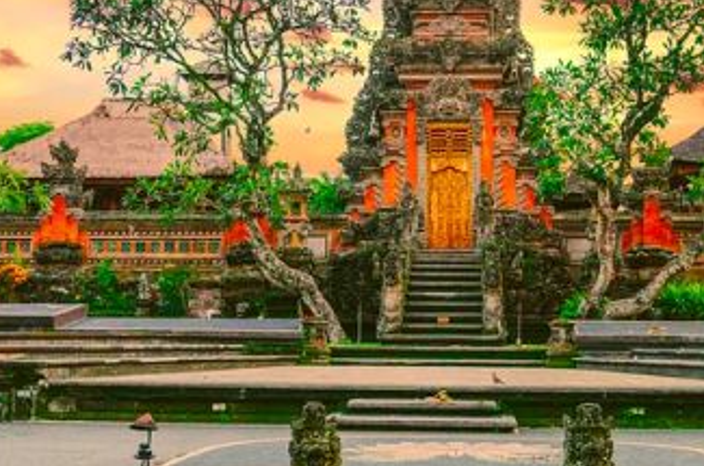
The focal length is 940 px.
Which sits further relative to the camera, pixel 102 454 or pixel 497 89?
pixel 497 89

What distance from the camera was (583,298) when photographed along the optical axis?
1820 centimetres

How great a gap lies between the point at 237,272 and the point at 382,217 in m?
3.37

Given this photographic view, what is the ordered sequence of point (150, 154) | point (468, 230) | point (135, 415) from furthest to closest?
1. point (150, 154)
2. point (468, 230)
3. point (135, 415)

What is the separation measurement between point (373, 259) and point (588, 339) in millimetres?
5103

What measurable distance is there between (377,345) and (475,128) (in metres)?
7.81

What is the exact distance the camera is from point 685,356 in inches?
559

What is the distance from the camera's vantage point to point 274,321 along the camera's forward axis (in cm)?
1864

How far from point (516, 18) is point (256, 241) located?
17236 mm

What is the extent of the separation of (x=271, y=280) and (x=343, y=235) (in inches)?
110

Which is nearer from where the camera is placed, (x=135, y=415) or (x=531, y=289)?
(x=135, y=415)

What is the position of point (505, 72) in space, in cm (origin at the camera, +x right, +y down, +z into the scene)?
(374, -385, 2282)

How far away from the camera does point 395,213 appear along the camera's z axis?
19235 mm

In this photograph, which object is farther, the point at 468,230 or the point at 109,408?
the point at 468,230

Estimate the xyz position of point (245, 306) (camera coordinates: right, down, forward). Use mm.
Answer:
(-2215, 1576, 19954)

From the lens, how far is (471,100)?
2193 centimetres

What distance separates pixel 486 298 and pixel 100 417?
25.7 ft

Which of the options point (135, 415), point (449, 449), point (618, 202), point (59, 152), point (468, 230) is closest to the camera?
point (449, 449)

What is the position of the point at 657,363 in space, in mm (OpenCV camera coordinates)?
(4584, 1943, 13636)

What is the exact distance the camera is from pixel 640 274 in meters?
18.7

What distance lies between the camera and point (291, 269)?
17899mm

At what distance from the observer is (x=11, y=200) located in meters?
25.4

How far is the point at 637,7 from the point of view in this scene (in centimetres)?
1757
